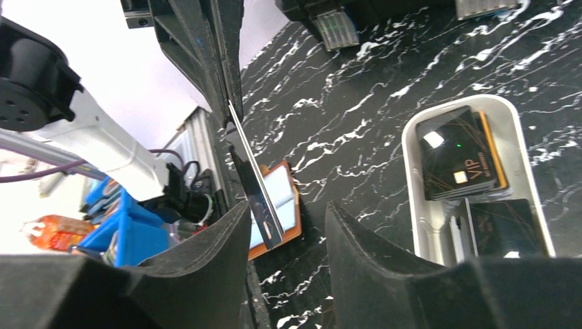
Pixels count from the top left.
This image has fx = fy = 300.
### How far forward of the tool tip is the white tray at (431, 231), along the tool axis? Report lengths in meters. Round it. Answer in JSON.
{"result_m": 0.07}

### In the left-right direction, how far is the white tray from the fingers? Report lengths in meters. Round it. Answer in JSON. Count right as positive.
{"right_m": 0.16}

